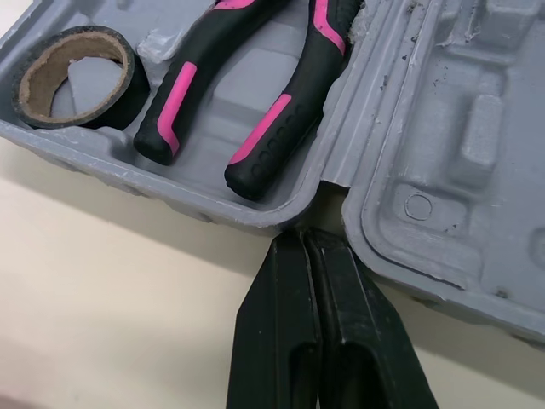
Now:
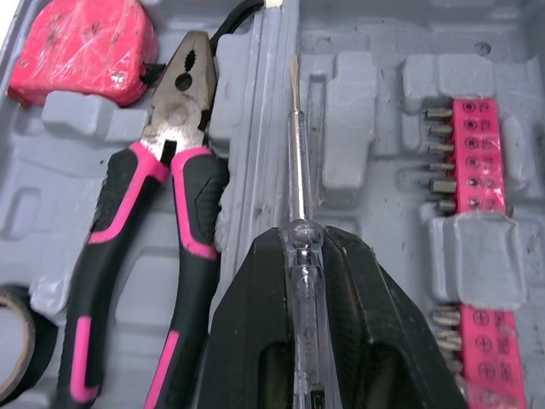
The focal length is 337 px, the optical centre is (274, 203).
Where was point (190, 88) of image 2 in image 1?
out of view
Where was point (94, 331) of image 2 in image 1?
[195, 85]
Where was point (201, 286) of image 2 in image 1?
[325, 67]
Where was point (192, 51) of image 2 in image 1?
out of view
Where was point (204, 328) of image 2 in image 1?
[319, 106]
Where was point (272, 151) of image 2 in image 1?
out of view
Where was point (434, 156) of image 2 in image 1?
out of view
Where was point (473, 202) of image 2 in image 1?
out of view
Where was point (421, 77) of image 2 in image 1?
out of view
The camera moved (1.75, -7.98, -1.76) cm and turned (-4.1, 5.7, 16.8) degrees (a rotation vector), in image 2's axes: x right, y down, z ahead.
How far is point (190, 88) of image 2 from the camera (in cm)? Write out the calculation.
Same point in image 1: out of view, so can't triangulate
Estimated depth ≈ 14.3 cm
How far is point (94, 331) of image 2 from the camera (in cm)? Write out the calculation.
Same point in image 1: (195, 85)
Lens distortion: small
With the camera's turn undone = (195, 85) rotated by (4.1, -5.7, -16.8) degrees = (120, 88)
Parallax in y = 88 − 331 = -243 px
Pixels from centre = 88 − 203 = -115 px
Depth = (focal length × move down − pixels from centre × move ahead) ÷ parallax = (337 × (-7.98) − (-115) × (-1.76)) ÷ (-243) = (-2689.26 − 202.4) ÷ (-243) = -2891.66 ÷ (-243) = 11.9 cm
